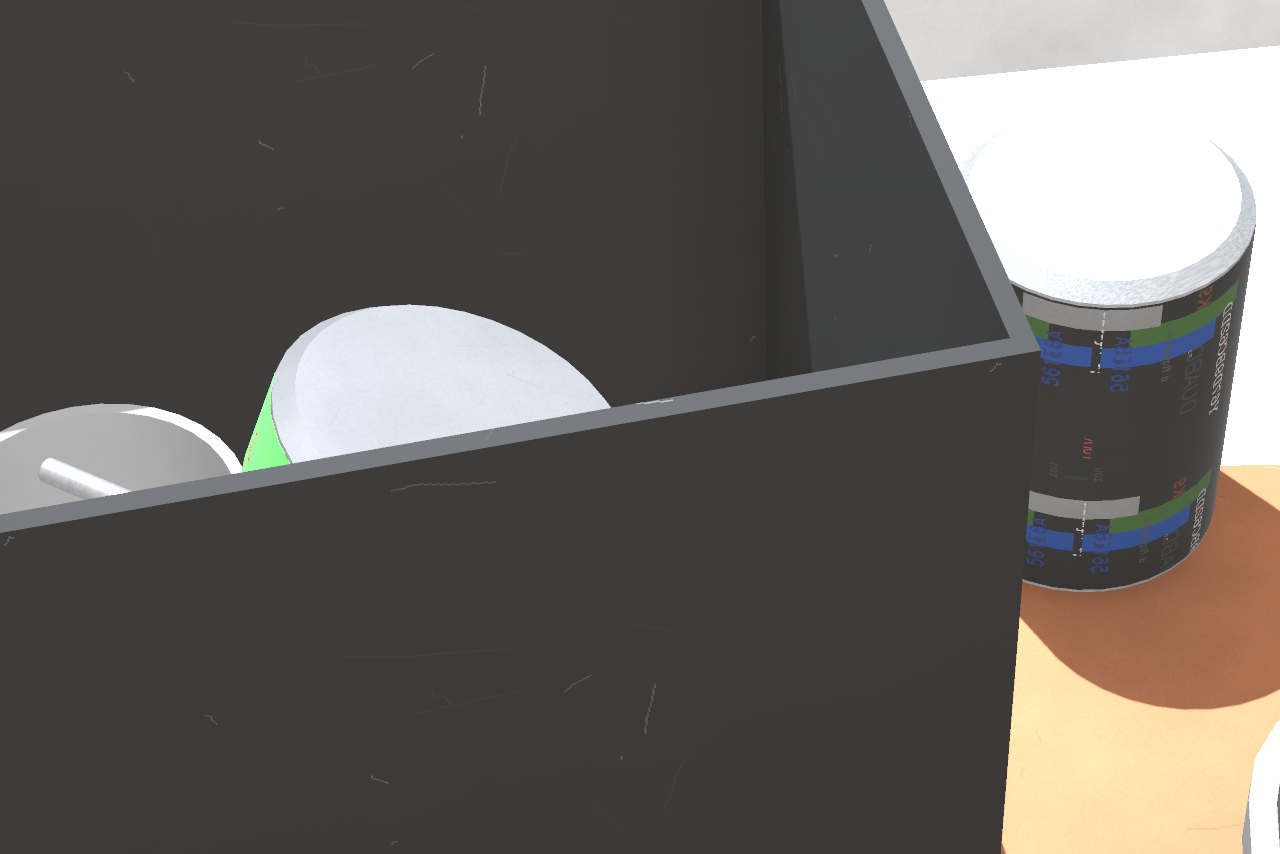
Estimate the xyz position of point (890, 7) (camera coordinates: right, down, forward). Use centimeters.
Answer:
(10.3, -17.2, 116.9)

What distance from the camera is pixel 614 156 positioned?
2.311ft

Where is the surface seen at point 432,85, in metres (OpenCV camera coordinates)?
(-0.049, -0.081, 0.678)

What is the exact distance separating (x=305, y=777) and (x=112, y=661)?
0.051 m

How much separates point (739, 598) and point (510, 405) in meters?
0.121

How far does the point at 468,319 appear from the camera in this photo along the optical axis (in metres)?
0.651

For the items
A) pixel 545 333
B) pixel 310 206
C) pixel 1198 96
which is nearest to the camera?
pixel 310 206

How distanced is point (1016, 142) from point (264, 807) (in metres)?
0.276

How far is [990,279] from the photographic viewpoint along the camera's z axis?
512mm

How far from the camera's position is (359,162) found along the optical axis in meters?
0.689

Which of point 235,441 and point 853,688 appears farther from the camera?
point 235,441

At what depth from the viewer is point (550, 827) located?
56.5 centimetres

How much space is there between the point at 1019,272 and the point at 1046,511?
0.076 meters

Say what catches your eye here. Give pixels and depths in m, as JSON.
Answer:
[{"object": "can", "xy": [1120, 330], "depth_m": 0.678}]

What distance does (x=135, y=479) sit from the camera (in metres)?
0.687

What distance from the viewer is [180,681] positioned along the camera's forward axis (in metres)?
0.513

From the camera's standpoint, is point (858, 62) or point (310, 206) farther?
point (310, 206)

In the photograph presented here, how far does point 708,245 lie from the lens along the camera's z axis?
2.399 ft
